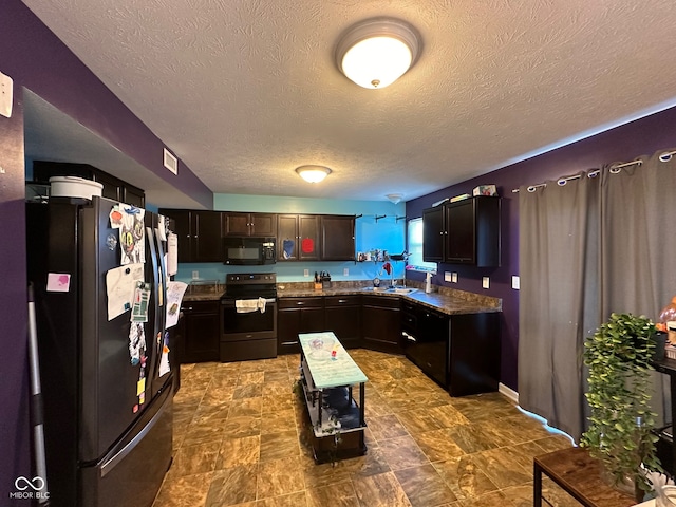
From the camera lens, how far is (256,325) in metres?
3.95

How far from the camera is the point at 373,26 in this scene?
42.4 inches

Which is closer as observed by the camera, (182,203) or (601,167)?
(601,167)

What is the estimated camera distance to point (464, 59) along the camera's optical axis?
4.21 ft

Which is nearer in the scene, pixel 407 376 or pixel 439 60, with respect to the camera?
pixel 439 60

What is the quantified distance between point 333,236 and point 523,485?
3607 mm

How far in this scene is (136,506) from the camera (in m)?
1.44

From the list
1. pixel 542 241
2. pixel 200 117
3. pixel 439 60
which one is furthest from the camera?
pixel 542 241

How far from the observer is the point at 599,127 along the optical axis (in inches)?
79.1

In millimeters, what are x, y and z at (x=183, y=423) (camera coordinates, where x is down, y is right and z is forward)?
(1546, -1411, 2494)

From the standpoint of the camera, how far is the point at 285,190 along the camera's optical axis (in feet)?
13.6

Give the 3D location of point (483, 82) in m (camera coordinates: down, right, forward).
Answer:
(-0.91, 0.78, 1.46)

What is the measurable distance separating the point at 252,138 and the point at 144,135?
74cm

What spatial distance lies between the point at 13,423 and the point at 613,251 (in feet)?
10.9

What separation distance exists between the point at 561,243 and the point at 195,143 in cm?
320

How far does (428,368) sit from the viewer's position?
3396 mm

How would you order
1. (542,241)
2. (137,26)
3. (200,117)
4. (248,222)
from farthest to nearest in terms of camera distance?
(248,222), (542,241), (200,117), (137,26)

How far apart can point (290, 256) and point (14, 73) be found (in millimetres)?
3624

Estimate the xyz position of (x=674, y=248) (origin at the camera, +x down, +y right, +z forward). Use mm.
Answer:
(-29, 2063, 1678)

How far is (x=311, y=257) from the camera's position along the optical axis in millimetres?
4547

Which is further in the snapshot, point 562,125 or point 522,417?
point 522,417

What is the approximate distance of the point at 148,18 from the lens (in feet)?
3.44

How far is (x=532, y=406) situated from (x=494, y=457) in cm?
82
